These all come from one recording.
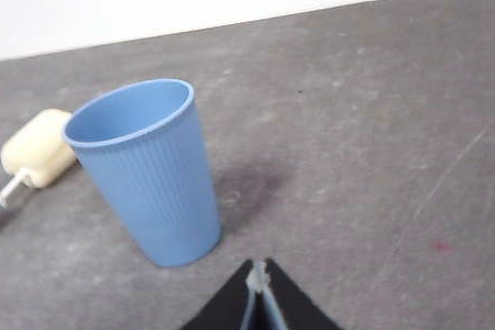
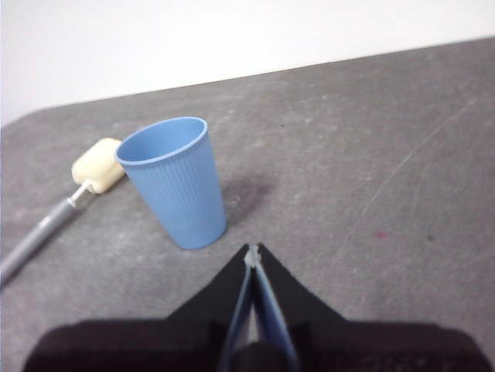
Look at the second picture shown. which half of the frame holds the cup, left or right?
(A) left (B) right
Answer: A
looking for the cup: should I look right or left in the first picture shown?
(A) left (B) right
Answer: A
